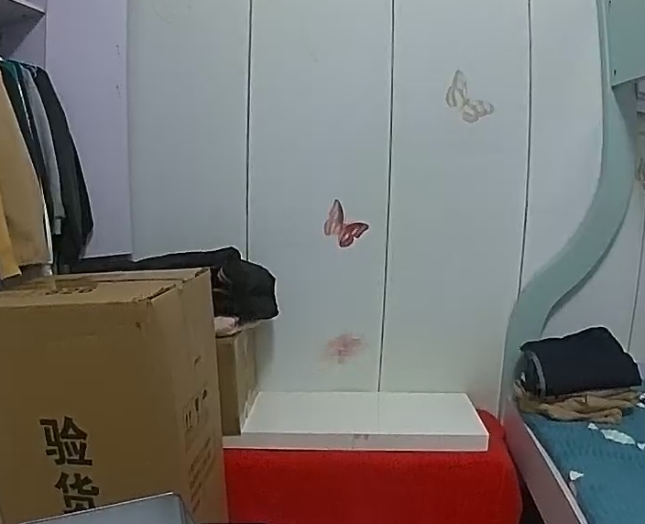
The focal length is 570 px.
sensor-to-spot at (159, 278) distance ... 1.09 m.
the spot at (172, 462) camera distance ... 0.97 m.
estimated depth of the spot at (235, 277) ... 1.38 m.
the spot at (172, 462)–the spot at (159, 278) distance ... 0.36 m.
